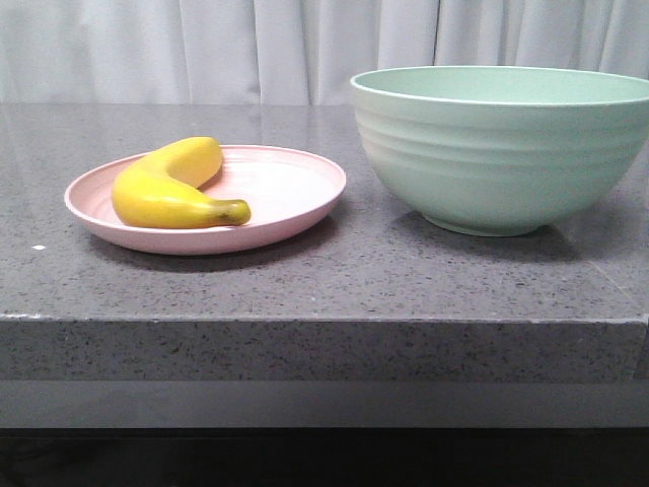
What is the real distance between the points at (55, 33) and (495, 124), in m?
0.794
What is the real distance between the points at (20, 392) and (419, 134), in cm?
27.5
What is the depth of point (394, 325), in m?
0.251
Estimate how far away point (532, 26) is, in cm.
78.0
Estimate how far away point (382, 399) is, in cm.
29.5
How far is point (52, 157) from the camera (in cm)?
86.6
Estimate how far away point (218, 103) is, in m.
0.837
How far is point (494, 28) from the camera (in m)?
0.810
